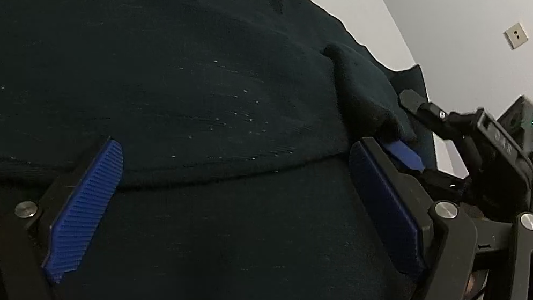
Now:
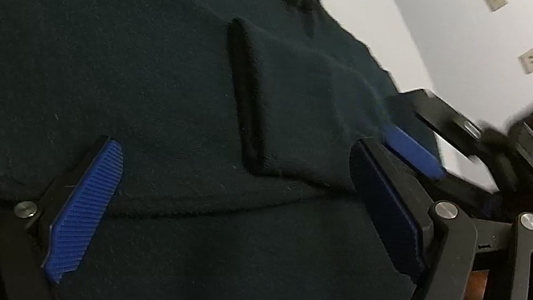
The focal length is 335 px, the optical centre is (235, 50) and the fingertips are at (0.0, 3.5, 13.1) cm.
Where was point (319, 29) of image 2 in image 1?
[288, 4]
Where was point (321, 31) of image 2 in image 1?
[290, 6]
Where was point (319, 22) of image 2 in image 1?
out of view
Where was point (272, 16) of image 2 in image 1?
out of view
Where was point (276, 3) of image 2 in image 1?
out of view
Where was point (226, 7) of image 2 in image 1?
out of view
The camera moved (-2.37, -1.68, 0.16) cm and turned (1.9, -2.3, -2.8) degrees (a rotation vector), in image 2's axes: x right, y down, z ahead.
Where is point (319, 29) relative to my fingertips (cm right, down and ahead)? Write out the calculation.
In image 1: (288, 4)
Lens distortion: too large to triangulate
Depth: about 35.3 cm
Right of the camera: about 9.1 cm
Down from the camera: about -2.2 cm
Offset = (right, down, depth) - fingertips = (9.1, -2.2, 35.3) - (0.0, 3.5, 13.1) = (9.1, -5.7, 22.2) cm
Would the fingertips close on that exact spot? no
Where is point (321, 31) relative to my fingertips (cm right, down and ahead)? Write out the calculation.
In image 1: (290, 6)
Lens distortion: too large to triangulate
Depth: about 35.7 cm
Right of the camera: about 9.5 cm
Down from the camera: about -2.0 cm
Offset = (right, down, depth) - fingertips = (9.5, -2.0, 35.7) - (0.0, 3.5, 13.1) = (9.5, -5.5, 22.6) cm
Would the fingertips close on that exact spot? no
